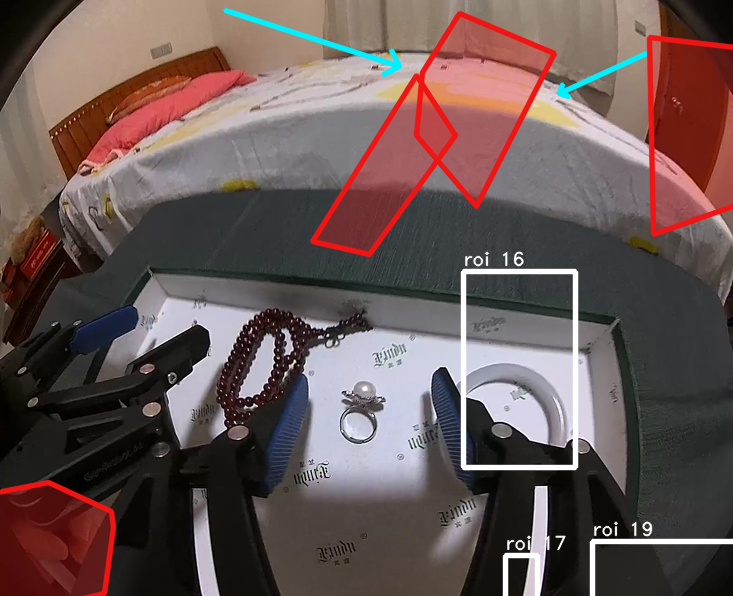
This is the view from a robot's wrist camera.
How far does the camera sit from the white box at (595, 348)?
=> That's 12.3 cm.
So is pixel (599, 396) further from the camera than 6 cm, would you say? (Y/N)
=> Y
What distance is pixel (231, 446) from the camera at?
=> That's 6.8 cm.
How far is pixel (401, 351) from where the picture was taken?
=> Around 14.9 cm.
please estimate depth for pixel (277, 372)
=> Roughly 13.9 cm from the viewpoint.
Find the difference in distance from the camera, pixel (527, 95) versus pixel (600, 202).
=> About 9.7 cm.
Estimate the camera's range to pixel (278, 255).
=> 23.9 cm, roughly.
